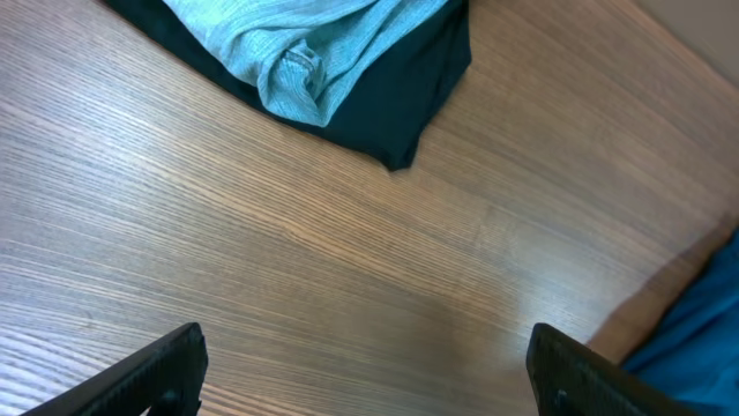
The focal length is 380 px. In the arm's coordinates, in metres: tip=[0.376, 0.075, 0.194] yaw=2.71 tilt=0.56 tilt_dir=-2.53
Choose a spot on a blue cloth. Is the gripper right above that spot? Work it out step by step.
Blue cloth: pixel (684, 363)
Going straight down, the gripper lands at: (288, 257)
Error right in the picture: about 0.381 m
Error up in the picture: about -0.111 m
Picture right, in the arm's axes = (cos(yaw), sin(yaw)) = (cos(2.71), sin(2.71)) = (-0.908, 0.418)
Picture up, in the arm's axes = (-sin(yaw), cos(yaw)) = (-0.418, -0.908)
Move = error right * picture right + error up * picture up = 0.381 * (-0.908, 0.418) + (-0.111) * (-0.418, -0.908) = (-0.300, 0.260) m
Goal = tip + move = (0.376, 0.075) + (-0.300, 0.260) = (0.076, 0.335) m
Length of the move = sqrt((-0.300)^2 + 0.260^2) = 0.397 m
Lined up (within 0.02 m)? 0.397 >= 0.02, so no
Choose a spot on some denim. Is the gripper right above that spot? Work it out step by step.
Denim: pixel (298, 46)
Going straight down, the gripper lands at: (288, 257)
Error right in the picture: about -0.001 m
Error up in the picture: about 0.141 m
Picture right, in the arm's axes = (cos(yaw), sin(yaw)) = (cos(2.71), sin(2.71)) = (-0.908, 0.418)
Picture up, in the arm's axes = (-sin(yaw), cos(yaw)) = (-0.418, -0.908)
Move = error right * picture right + error up * picture up = -0.001 * (-0.908, 0.418) + 0.141 * (-0.418, -0.908) = (-0.058, -0.128) m
Goal = tip + move = (0.376, 0.075) + (-0.058, -0.128) = (0.318, -0.053) m
Length of the move = sqrt((-0.058)^2 + (-0.128)^2) = 0.141 m
Lined up (within 0.02 m)? 0.141 >= 0.02, so no
